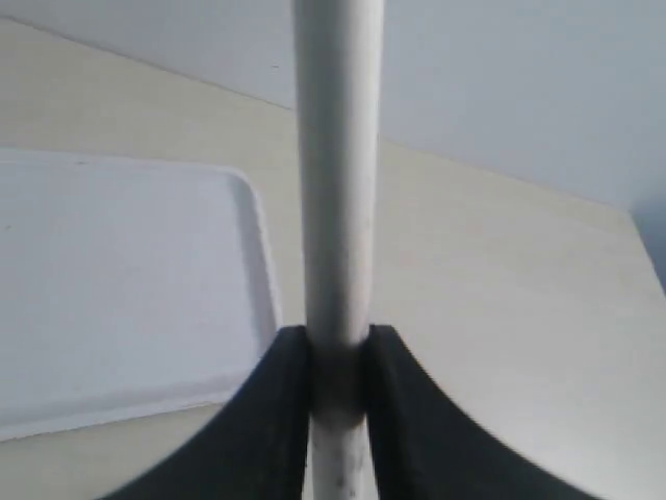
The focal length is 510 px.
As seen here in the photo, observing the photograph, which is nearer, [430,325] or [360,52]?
[360,52]

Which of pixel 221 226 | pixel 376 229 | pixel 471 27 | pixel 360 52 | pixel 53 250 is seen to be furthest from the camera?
pixel 376 229

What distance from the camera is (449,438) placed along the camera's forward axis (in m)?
0.073

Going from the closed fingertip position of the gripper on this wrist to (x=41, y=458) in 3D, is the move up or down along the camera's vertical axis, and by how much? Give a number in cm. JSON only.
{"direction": "down", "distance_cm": 9.5}

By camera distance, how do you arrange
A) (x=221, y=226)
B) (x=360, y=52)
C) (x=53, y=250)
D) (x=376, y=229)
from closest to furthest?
(x=360, y=52)
(x=53, y=250)
(x=221, y=226)
(x=376, y=229)

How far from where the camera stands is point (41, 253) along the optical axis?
1.108 feet

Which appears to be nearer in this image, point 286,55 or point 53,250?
point 53,250

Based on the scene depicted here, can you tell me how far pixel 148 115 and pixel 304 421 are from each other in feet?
1.281

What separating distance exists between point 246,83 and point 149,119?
0.101 m

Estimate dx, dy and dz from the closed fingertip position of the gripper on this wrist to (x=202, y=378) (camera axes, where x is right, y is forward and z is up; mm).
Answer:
(-87, 223, -69)

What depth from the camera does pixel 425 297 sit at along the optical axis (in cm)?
47.1

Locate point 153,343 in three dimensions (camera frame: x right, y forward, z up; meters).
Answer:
(-0.117, 0.340, -0.077)

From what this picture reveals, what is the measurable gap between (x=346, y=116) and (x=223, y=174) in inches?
14.54

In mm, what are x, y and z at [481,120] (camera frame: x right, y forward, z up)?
(158, 538, 112)

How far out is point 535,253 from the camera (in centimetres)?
57.7

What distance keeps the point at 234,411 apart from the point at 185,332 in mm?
288

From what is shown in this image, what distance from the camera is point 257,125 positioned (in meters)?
0.487

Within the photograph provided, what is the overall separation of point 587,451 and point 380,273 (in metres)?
0.243

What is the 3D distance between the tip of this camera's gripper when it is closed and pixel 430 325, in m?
0.352

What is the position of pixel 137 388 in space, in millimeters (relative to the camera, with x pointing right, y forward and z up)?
(-120, 322, -100)

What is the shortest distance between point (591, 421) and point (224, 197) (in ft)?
1.295

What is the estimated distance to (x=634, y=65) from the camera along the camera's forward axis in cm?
47.9

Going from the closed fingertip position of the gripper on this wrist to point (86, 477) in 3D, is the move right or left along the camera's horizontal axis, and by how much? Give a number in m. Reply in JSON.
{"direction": "left", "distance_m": 0.138}

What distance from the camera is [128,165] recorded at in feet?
1.309

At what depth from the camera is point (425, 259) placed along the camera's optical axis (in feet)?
1.626

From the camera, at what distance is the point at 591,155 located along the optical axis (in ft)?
1.941

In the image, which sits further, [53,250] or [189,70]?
[189,70]
